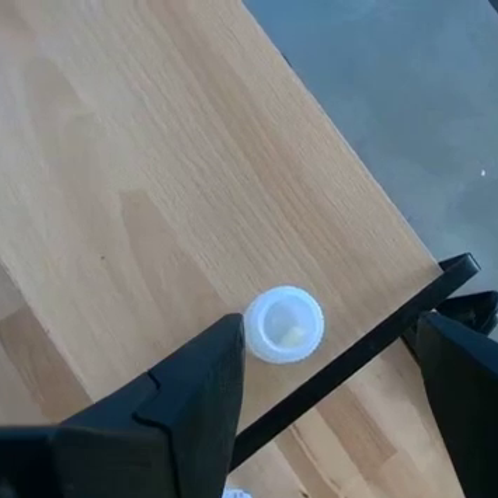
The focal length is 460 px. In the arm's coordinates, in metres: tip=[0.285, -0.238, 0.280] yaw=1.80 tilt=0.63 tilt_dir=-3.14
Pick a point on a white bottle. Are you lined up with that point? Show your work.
White bottle: pixel (285, 324)
Going straight down, the gripper lands at: (291, 345)
Offset right in the picture ≈ -0.003 m
Offset up in the picture ≈ 0.008 m
Picture right, in the arm's axes = (cos(yaw), sin(yaw)) = (cos(1.80), sin(1.80)) = (-0.227, 0.974)
Picture up, in the arm's axes = (-sin(yaw), cos(yaw)) = (-0.974, -0.227)
Move = offset right × picture right + offset up × picture up = -0.003 × (-0.227, 0.974) + 0.008 × (-0.974, -0.227) = (-0.007, -0.005) m
New position = tip + move = (0.285, -0.238) + (-0.007, -0.005) = (0.278, -0.243) m
Length of the move = √((-0.007)² + (-0.005)²) = 0.009 m
Lined up (within 0.02 m)? 0.009 < 0.02, so yes
